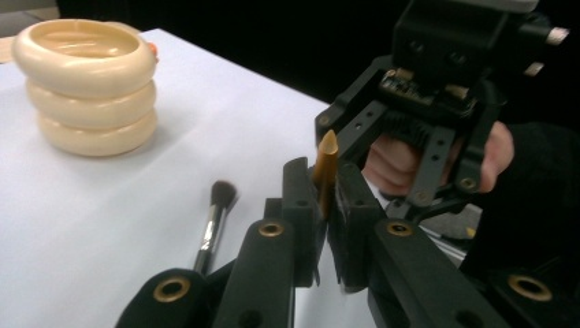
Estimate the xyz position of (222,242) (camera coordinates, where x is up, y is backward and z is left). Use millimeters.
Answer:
(-68, -255, 58)

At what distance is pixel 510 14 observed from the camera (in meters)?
0.12

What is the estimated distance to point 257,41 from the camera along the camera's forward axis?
3.113 feet

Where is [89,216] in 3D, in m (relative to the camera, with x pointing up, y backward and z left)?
(-0.043, -0.240, 0.163)

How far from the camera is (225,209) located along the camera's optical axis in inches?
10.68

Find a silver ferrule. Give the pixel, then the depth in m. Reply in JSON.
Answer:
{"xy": [211, 231], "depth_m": 0.250}

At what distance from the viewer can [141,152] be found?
1.008ft

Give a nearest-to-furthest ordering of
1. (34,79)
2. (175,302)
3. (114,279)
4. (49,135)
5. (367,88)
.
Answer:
(175,302) < (367,88) < (114,279) < (34,79) < (49,135)

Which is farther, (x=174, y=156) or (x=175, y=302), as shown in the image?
(x=174, y=156)

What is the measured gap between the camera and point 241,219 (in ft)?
0.92

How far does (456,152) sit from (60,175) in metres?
0.31

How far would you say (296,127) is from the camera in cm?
42.2

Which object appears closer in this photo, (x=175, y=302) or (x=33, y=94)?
(x=175, y=302)

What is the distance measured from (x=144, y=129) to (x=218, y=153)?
0.08 meters

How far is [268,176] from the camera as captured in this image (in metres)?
0.33

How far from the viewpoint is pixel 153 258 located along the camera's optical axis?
229mm

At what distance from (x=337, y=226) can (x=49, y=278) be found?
0.22 meters

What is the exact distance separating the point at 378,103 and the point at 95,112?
23.1 cm
